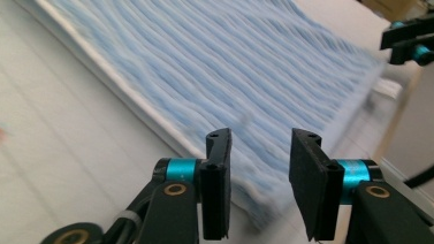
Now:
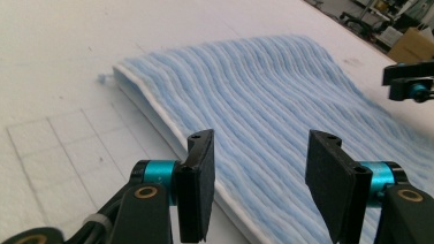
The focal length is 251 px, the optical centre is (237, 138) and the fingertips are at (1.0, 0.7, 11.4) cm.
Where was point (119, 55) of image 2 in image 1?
out of view
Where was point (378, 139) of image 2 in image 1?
[313, 52]
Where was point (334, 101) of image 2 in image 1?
[269, 17]
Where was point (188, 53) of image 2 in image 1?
out of view
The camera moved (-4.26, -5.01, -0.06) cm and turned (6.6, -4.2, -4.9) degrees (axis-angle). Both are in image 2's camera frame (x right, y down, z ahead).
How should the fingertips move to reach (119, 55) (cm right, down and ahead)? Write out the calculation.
Same point in image 1: out of view, so can't triangulate
Depth ≈ 22.1 cm
Right of the camera = (x − centre x) × depth / focal length = (119 − 237) × 22.1 / 251 = -10.4 cm
Down from the camera = (y − centre y) × depth / focal length = (55 − 138) × 22.1 / 251 = -7.3 cm
From the fingertips = (right, down, depth) − fingertips = (-10.4, -7.3, 22.1) − (1.0, 0.7, 11.4) = (-11.4, -8.0, 10.7) cm
Would closing now pinch that exact spot? no
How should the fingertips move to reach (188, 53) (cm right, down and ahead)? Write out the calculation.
Same point in image 1: out of view, so can't triangulate
Depth ≈ 22.9 cm
Right of the camera = (x − centre x) × depth / focal length = (188 − 237) × 22.9 / 251 = -4.5 cm
Down from the camera = (y − centre y) × depth / focal length = (53 − 138) × 22.9 / 251 = -7.8 cm
From the fingertips = (right, down, depth) − fingertips = (-4.5, -7.8, 22.9) − (1.0, 0.7, 11.4) = (-5.5, -8.5, 11.5) cm
Would closing now pinch that exact spot? no
